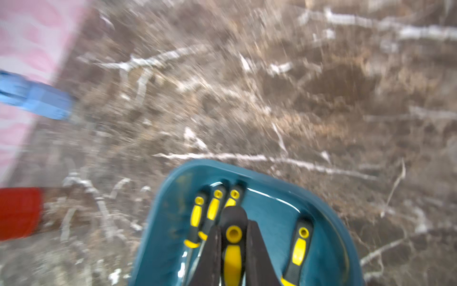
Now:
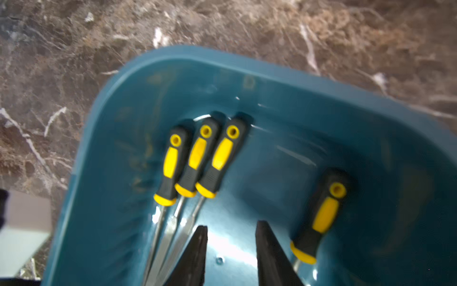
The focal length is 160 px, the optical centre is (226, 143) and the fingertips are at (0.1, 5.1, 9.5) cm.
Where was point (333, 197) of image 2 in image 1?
[302, 238]
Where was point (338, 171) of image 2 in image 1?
[304, 219]
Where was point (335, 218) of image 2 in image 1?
[305, 253]
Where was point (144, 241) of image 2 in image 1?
[176, 279]
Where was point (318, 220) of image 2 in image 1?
[294, 255]
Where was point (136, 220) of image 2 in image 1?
[171, 260]
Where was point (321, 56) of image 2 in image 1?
[287, 141]
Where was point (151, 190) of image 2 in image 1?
[183, 236]
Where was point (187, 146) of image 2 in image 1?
[206, 204]
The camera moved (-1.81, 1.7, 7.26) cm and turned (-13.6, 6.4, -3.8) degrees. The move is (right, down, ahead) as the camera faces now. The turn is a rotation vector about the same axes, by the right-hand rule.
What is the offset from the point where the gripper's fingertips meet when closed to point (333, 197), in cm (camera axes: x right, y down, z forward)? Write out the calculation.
In image 1: (302, 238)
Lens distortion: small
With the camera's turn undone = (302, 238) rotated by (13.6, -6.4, 3.8) degrees = (270, 193)
Parallax in x = 270 - 333 = -63 px
Pixels from centre = 270 - 226 = 44 px
Depth = (focal length · move right - pixels from centre · move ahead) / parallax = (160 · (-1.81) - 44 · 7.26) / (-63) = (-289.6 - 319.44) / (-63) = -609.04 / (-63) = 9.7 cm
Right of the camera ≈ 6.5 cm
Down from the camera ≈ 3.1 cm
Offset = (right, down, depth) - fingertips = (6.5, 3.1, 9.7) - (0.1, 5.1, 9.5) = (6.4, -2.0, 0.2) cm
Between the fingers? no
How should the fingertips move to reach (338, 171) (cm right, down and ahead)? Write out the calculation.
In image 1: (304, 219)
Lens distortion: small
With the camera's turn undone = (304, 219) rotated by (13.6, -6.4, 3.8) degrees = (275, 178)
Parallax in x = 275 - 338 = -63 px
Pixels from centre = 275 - 226 = 49 px
Depth = (focal length · move right - pixels from centre · move ahead) / parallax = (160 · (-1.81) - 49 · 7.26) / (-63) = (-289.6 - 355.74) / (-63) = -645.34 / (-63) = 10.2 cm
Right of the camera = (x - centre x) · depth / focal length = (338 - 226) · 10.2 / 160 = 7.1 cm
Down from the camera = (y - centre y) · depth / focal length = (171 - 143) · 10.2 / 160 = 1.8 cm
Offset = (right, down, depth) - fingertips = (7.1, 1.8, 10.2) - (0.1, 5.1, 9.5) = (7.0, -3.3, 0.7) cm
Between the fingers? no
